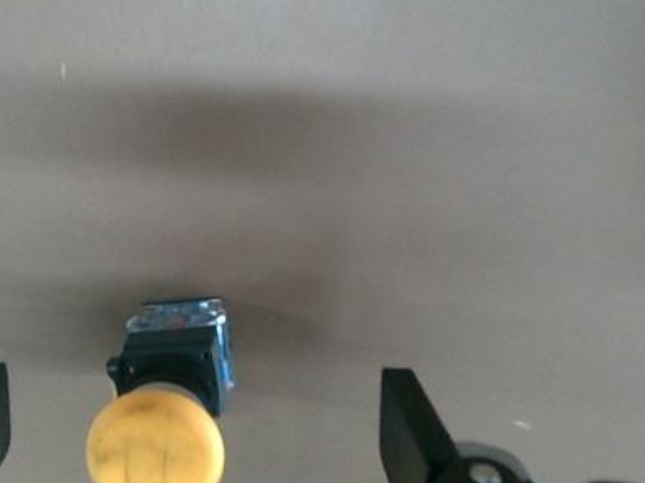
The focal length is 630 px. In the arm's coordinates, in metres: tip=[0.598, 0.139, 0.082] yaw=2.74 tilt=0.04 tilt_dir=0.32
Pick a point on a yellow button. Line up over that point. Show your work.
Yellow button: at (152, 444)
Going straight down, the gripper lands at: (219, 273)
Error right in the picture ≈ -0.015 m
Error up in the picture ≈ -0.023 m
Picture right, in the arm's axes = (cos(yaw), sin(yaw)) = (cos(2.74), sin(2.74)) = (-0.920, 0.391)
Picture up, in the arm's axes = (-sin(yaw), cos(yaw)) = (-0.391, -0.920)
Move = error right × picture right + error up × picture up = -0.015 × (-0.920, 0.391) + (-0.023) × (-0.391, -0.920) = (0.023, 0.015) m
New position = tip + move = (0.598, 0.139) + (0.023, 0.015) = (0.621, 0.154) m
Length of the move = √(0.023² + 0.015²) = 0.027 m
Already lined up (within 0.02 m)? 0.027 ≥ 0.02, so no
